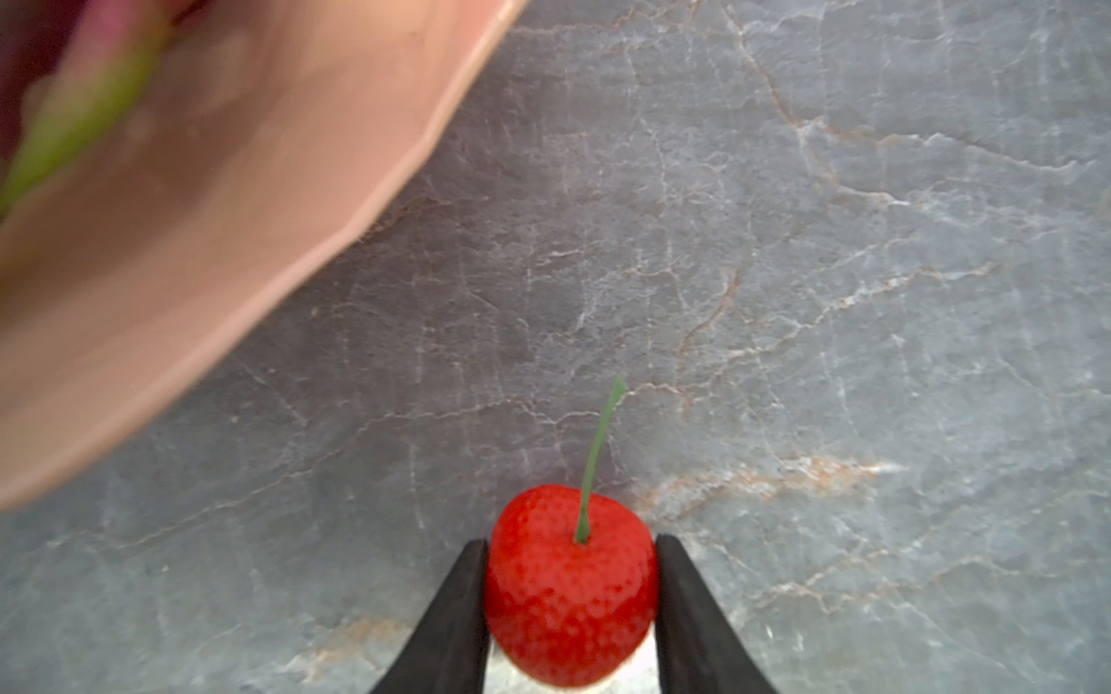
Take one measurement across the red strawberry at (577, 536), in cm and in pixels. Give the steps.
Physical size: about 3.7 cm
Edges: (490, 554), (645, 524)
Size in pixels = sqrt((645 - 490)^2 + (554 - 524)^2) = 158 px
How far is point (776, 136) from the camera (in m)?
0.126
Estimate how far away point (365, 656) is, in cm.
10.6
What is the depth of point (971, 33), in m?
0.134
